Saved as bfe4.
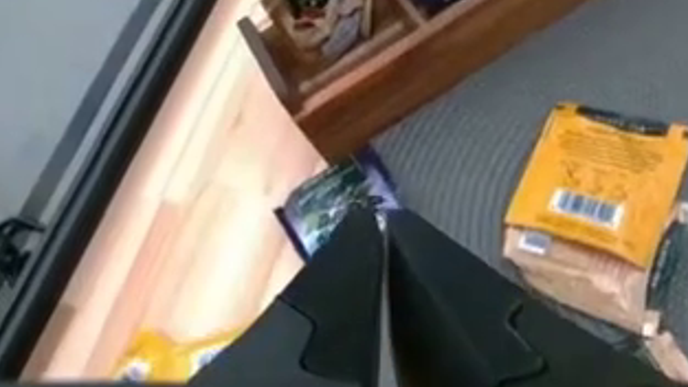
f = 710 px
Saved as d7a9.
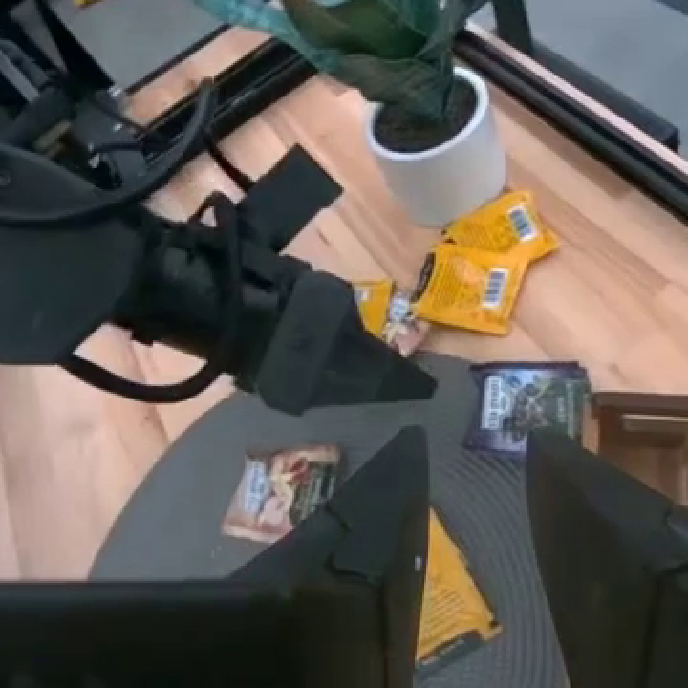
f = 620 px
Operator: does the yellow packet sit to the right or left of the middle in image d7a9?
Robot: right
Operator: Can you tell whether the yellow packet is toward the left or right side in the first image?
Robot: right
